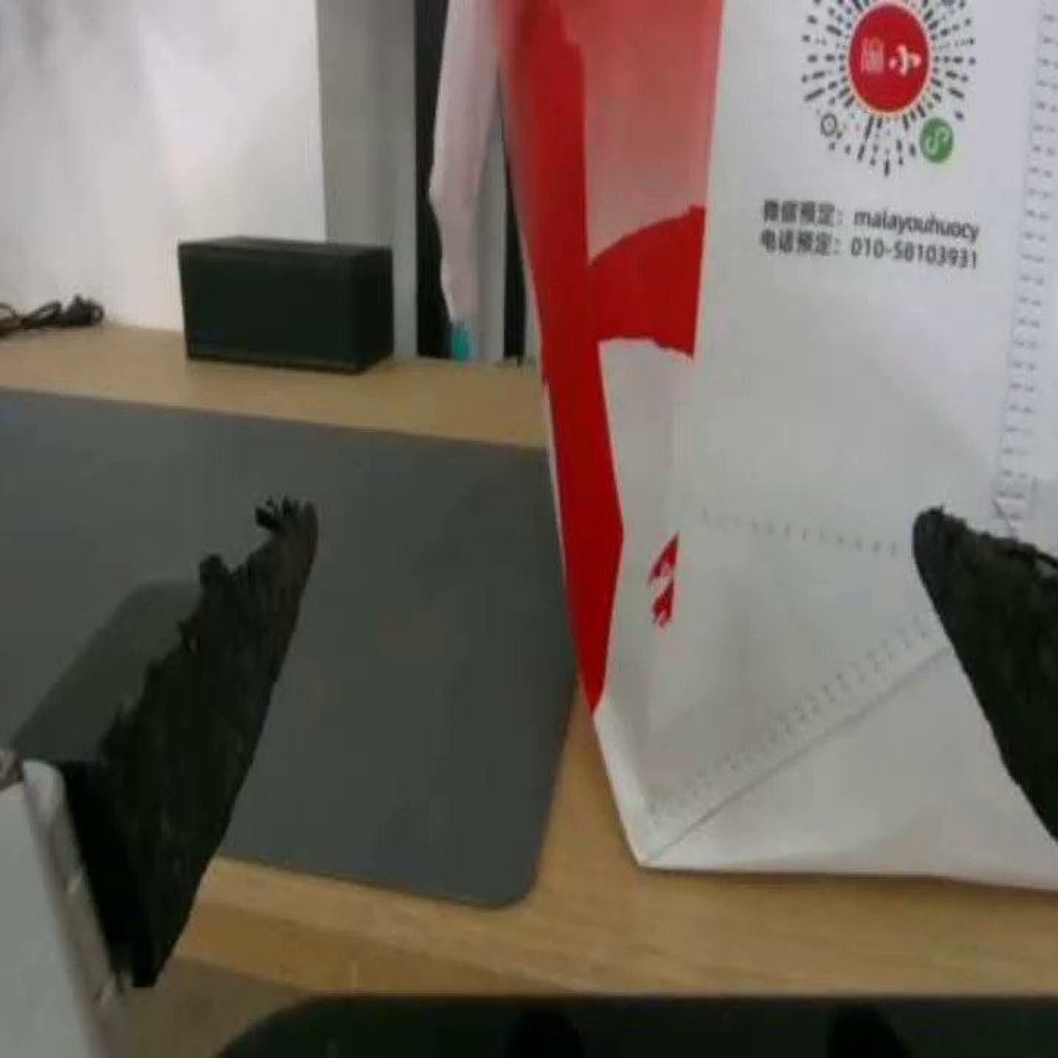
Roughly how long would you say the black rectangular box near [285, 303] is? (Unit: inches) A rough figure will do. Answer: close to 9 in
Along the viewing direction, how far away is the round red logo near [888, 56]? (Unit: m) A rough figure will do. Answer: About 0.19 m from the camera.
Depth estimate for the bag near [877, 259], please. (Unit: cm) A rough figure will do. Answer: Roughly 20 cm.
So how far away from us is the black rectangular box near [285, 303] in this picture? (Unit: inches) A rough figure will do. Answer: 30 in.
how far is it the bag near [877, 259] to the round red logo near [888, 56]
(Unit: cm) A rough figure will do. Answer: About 4 cm.
